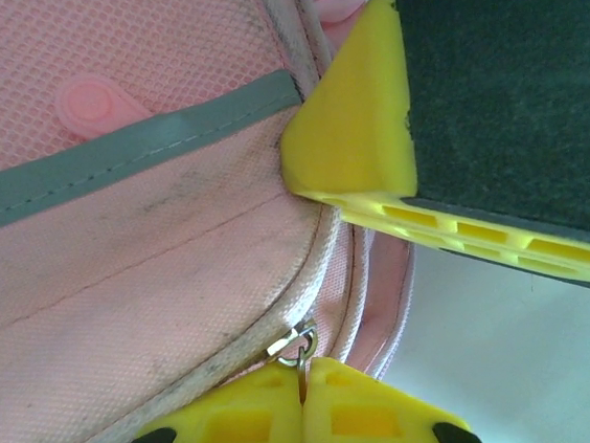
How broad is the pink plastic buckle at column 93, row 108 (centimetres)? Approx. 1.4 cm.
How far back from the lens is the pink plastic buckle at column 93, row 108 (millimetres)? Approx. 82 mm.
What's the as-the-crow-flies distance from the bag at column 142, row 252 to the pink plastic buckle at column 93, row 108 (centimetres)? Approx. 3.1 cm.
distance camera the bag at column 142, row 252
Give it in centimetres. Approx. 8.1 cm.
